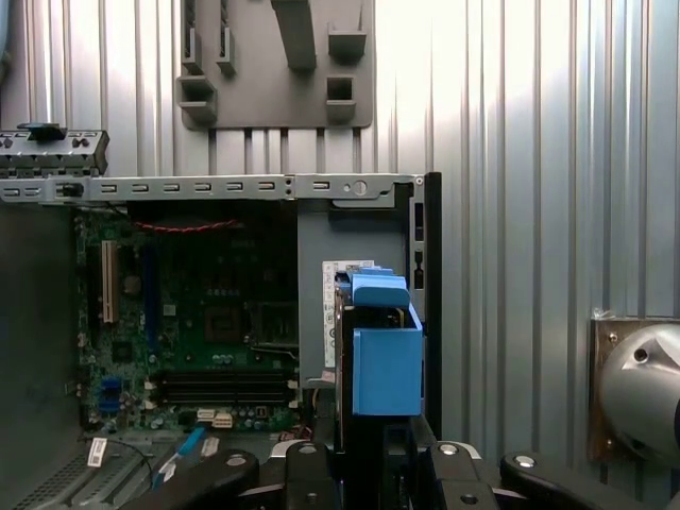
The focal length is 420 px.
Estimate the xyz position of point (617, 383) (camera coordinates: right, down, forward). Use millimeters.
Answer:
(293, 129, 438)

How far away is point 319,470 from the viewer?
0.332ft

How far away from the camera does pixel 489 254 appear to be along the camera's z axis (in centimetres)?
46.4

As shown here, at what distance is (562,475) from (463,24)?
0.48 meters

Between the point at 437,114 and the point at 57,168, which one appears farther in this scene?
the point at 437,114

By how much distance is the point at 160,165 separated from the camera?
461 millimetres

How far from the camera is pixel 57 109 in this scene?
459mm

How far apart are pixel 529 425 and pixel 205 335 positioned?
0.37 metres

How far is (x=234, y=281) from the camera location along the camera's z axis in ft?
1.45

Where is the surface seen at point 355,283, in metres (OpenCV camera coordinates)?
(0.005, 0.007, 0.125)

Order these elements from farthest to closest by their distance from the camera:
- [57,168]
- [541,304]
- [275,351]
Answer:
[541,304], [275,351], [57,168]

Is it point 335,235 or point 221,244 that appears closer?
point 335,235

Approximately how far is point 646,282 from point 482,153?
23.5cm

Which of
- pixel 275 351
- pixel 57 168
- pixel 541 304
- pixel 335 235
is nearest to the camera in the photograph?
pixel 335 235

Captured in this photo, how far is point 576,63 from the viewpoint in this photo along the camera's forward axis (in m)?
0.46

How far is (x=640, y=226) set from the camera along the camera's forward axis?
18.32 inches

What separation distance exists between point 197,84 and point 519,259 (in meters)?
0.39

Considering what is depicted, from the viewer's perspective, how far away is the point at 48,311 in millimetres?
409

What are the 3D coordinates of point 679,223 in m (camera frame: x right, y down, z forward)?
(0.381, -0.042, 0.466)

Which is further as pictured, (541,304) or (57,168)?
(541,304)

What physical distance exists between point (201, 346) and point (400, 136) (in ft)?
1.03

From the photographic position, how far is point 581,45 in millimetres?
461

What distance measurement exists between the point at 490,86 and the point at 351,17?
0.557 ft
